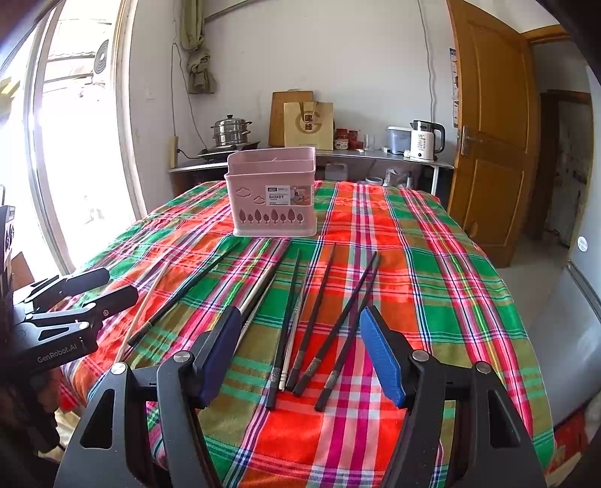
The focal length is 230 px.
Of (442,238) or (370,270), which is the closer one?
(370,270)

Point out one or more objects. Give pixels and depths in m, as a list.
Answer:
- basket [274,195]: 0.356 m

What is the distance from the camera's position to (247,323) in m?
0.225

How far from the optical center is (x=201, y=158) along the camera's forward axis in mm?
1487

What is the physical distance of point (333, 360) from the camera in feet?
0.613

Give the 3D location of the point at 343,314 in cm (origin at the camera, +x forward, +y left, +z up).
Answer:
(23.4, -4.7, -6.6)

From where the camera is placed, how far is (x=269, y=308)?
24.7 cm

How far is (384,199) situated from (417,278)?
0.328 metres

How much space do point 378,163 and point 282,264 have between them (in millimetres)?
1495

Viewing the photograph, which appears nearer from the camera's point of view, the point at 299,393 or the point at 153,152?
the point at 299,393

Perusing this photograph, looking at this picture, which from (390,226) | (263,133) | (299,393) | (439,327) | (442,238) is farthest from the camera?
(263,133)

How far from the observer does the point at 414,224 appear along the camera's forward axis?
41.5 cm

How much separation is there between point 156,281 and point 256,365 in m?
0.206

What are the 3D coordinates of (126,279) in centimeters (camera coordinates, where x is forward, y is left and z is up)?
(28.3, 26.7, -4.4)

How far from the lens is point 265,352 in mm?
198

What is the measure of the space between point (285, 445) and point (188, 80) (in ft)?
6.711

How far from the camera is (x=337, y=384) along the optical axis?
166 millimetres

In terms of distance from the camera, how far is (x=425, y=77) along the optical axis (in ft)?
3.721
